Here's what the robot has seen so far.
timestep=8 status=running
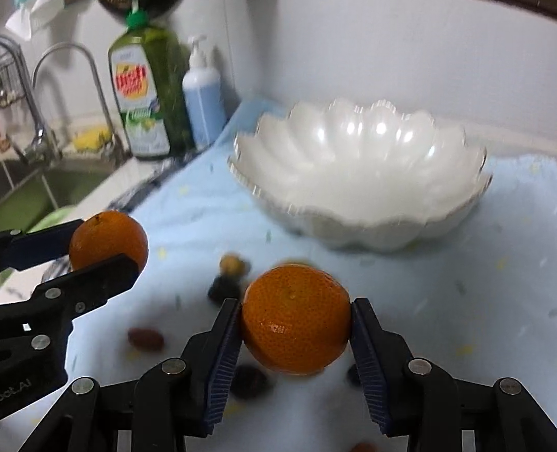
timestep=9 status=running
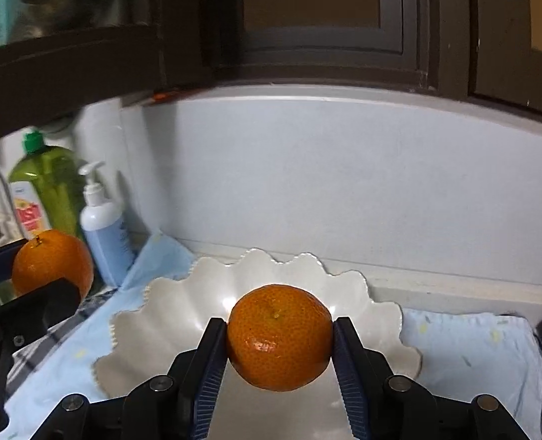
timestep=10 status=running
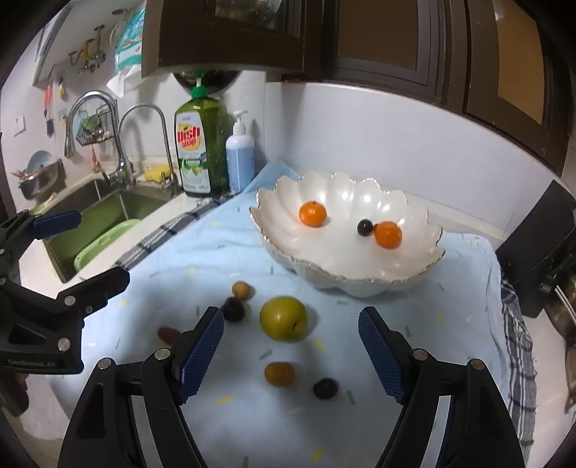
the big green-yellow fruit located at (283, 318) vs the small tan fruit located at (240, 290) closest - the big green-yellow fruit
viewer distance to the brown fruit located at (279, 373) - 17 centimeters
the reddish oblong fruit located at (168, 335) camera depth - 20 centimeters
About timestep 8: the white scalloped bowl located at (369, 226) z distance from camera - 23 centimeters
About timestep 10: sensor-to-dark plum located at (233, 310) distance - 22 centimeters
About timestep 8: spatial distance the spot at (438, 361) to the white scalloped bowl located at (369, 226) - 12 centimeters
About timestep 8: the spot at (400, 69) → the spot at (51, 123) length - 87 centimeters
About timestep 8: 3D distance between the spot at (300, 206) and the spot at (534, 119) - 39 centimeters
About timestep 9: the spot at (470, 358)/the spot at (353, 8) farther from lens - the spot at (353, 8)
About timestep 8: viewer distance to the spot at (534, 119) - 35 centimeters
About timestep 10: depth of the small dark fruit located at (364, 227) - 35 centimeters
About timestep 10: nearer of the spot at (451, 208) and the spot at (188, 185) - the spot at (451, 208)
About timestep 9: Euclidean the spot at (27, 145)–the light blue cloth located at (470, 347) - 61 centimeters
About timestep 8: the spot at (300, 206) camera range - 35 centimeters
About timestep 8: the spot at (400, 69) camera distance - 39 centimeters
